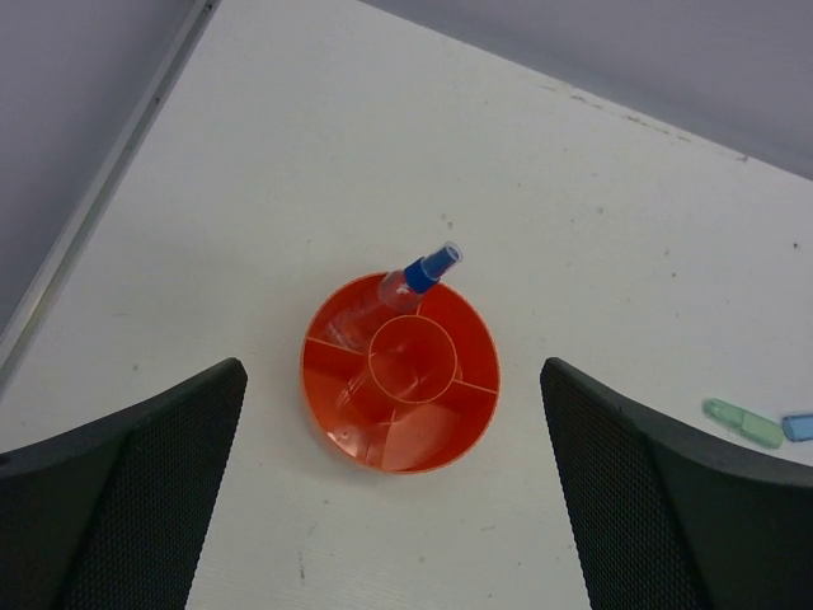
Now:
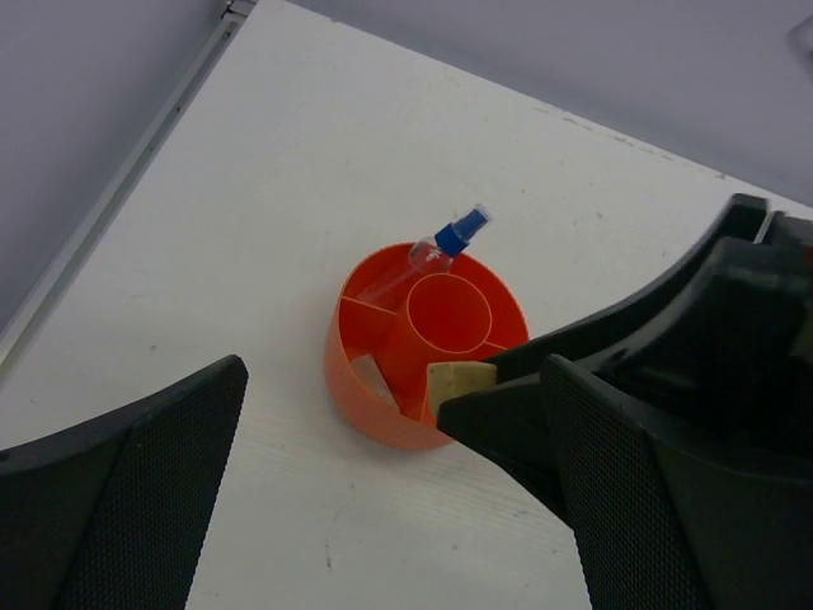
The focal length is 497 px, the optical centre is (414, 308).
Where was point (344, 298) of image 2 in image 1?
[309, 338]
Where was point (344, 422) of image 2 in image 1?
[321, 440]
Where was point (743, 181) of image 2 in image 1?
[769, 163]
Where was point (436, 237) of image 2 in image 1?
[405, 272]
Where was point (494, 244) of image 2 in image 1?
[484, 248]
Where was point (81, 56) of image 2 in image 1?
[43, 65]
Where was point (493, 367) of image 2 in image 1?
moved
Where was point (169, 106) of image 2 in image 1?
[147, 100]
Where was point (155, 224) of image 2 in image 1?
[134, 236]
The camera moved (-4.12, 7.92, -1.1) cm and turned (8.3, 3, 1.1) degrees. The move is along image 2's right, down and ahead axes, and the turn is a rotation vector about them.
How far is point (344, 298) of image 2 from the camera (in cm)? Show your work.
In image 1: (309, 338)
Lens distortion: small
Corrected for the turn = (309, 338) rotated by (-8.3, -3, -1.1) degrees = (280, 415)
Disparity in y = 415 - 298 = 117 px
Pixels from centre = 415 - 308 = 107 px
Depth = (focal length × move down - pixels from centre × move ahead) / disparity = (497 × 7.92 - 107 × (-1.1)) / 117 = (3936.24 - (-117.7)) / 117 = 4053.94 / 117 = 34.6 cm
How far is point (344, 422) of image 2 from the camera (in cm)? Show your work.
In image 1: (321, 440)
Lens distortion: small
Corrected for the turn = (321, 440) rotated by (-8.3, -3, -1.1) degrees = (292, 525)
Disparity in y = 525 - 422 = 103 px
Pixels from centre = 525 - 308 = 217 px
Depth = (focal length × move down - pixels from centre × move ahead) / disparity = (497 × 7.92 - 217 × (-1.1)) / 103 = (3936.24 - (-238.7)) / 103 = 4174.94 / 103 = 40.5 cm
